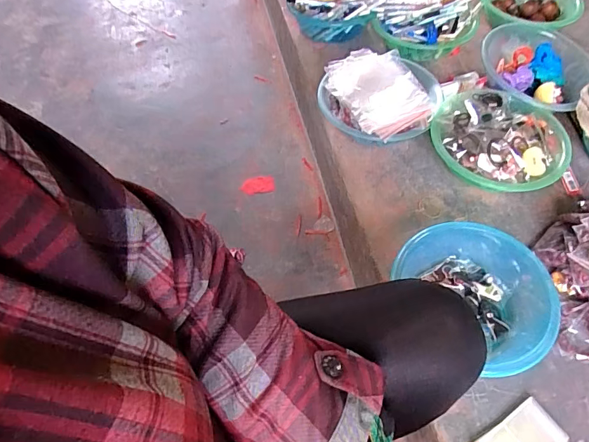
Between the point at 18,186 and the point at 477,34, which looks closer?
the point at 18,186

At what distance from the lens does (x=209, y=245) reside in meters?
0.32

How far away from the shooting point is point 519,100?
78.3cm

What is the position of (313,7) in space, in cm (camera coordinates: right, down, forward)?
(4.4, -47.3, 93.4)

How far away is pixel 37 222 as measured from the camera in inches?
6.95

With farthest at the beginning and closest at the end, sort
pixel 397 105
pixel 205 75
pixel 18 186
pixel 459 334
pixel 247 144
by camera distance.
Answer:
1. pixel 205 75
2. pixel 247 144
3. pixel 397 105
4. pixel 459 334
5. pixel 18 186

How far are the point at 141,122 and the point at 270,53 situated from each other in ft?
1.42

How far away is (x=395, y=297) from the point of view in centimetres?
41.1

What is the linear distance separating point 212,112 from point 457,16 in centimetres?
65.8

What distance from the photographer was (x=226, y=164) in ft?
3.51

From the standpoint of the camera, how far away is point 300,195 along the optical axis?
1.01 m

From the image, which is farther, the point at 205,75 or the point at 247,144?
the point at 205,75

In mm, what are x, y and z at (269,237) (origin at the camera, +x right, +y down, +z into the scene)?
(-55, 37, 950)

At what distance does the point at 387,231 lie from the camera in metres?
0.73

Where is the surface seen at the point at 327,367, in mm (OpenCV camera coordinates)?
(27, 119, 343)

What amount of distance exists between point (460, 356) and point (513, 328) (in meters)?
0.30

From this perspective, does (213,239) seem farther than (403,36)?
No

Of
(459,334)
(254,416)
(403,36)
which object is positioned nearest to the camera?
(254,416)

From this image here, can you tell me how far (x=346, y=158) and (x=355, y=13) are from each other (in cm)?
34.0

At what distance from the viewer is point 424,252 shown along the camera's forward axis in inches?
25.77

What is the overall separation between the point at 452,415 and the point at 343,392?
31.9 centimetres

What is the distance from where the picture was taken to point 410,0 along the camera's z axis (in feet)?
2.92

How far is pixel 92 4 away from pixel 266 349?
1.72m
